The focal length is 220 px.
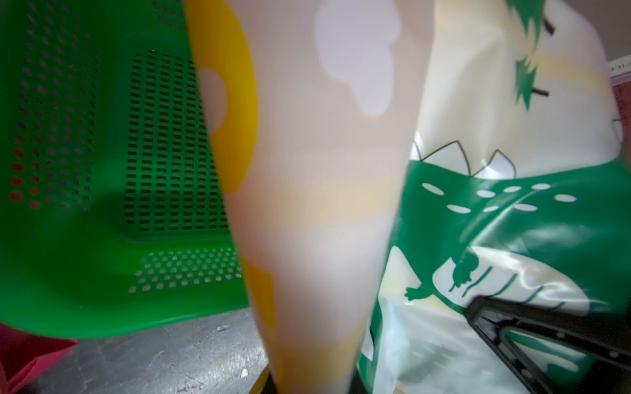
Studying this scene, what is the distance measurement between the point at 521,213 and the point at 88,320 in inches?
9.00

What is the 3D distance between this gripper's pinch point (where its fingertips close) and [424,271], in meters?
0.06

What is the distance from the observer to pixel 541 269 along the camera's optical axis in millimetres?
110

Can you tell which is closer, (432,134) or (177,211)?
(432,134)

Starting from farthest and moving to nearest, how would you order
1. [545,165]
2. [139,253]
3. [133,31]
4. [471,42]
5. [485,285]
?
[133,31] → [139,253] → [485,285] → [545,165] → [471,42]

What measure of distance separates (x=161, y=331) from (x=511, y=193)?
0.29m

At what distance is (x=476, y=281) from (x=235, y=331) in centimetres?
23.5

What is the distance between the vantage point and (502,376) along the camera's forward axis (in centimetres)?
13.1

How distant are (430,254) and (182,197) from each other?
225mm

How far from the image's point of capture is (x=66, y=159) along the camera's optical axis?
16.2 cm

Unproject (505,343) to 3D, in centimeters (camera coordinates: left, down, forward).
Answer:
(-10.1, 7.3, 11.6)

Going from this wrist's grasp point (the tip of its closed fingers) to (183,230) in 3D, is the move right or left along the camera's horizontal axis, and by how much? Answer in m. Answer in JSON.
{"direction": "left", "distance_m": 0.131}

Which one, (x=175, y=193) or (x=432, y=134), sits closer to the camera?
(x=432, y=134)

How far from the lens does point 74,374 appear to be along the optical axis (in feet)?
0.59

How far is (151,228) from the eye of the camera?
210 millimetres

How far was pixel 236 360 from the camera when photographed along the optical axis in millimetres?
242

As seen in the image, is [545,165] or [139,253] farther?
[139,253]

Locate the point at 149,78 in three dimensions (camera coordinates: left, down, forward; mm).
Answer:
(165, -110, 223)

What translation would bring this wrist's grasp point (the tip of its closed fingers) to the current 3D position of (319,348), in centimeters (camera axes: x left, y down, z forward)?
(-0.1, -1.5, -4.1)

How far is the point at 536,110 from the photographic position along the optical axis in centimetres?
8.6

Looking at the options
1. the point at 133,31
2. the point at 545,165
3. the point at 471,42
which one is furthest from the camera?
the point at 133,31

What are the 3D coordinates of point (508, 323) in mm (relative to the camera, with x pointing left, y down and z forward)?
(-102, 63, 116)

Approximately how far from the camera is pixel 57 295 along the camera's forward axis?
12.0cm

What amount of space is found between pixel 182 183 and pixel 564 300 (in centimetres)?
28.8

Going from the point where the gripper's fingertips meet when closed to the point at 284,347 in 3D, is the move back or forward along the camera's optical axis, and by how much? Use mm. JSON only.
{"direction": "back", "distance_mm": 38}

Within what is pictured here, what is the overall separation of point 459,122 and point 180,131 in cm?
24.8

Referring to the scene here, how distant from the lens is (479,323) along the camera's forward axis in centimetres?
12.0
